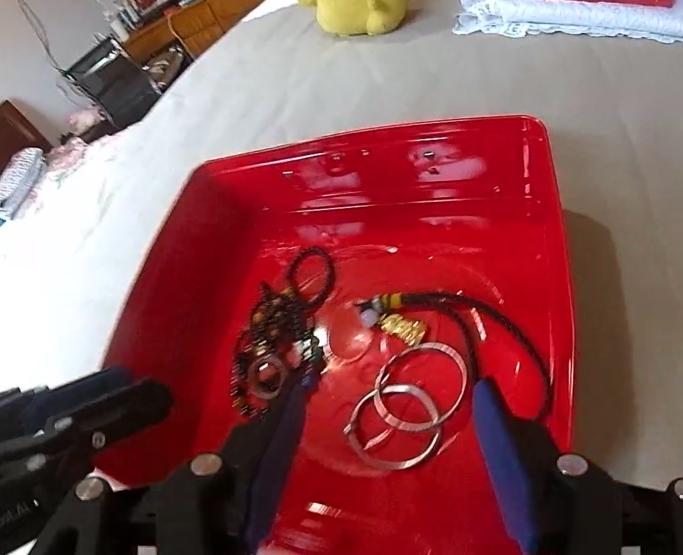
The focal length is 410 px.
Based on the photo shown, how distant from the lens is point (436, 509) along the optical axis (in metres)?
0.17

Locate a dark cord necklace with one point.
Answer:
[518,335]

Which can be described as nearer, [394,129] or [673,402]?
[673,402]

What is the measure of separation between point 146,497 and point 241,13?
2393mm

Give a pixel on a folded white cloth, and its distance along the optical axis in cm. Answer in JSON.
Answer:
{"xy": [589, 16], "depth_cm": 32.9}

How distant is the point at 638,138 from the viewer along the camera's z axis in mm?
243

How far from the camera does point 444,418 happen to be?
0.635 feet

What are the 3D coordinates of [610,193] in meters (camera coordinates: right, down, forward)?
(0.177, -0.058, 0.227)

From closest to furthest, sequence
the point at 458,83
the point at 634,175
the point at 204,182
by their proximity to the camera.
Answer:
the point at 634,175, the point at 204,182, the point at 458,83

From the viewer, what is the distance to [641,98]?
26.4 centimetres

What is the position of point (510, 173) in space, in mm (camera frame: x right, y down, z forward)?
(103, -65, 232)

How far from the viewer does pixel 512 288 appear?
219mm

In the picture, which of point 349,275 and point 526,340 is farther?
point 349,275

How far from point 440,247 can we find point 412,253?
0.062 ft

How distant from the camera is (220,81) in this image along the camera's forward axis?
57.2 centimetres

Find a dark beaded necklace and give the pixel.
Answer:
(272, 336)

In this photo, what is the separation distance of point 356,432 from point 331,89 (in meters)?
0.36

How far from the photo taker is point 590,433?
0.16 metres

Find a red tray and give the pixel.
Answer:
[556, 223]

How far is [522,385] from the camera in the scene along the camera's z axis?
7.40 inches

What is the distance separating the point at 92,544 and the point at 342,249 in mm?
246
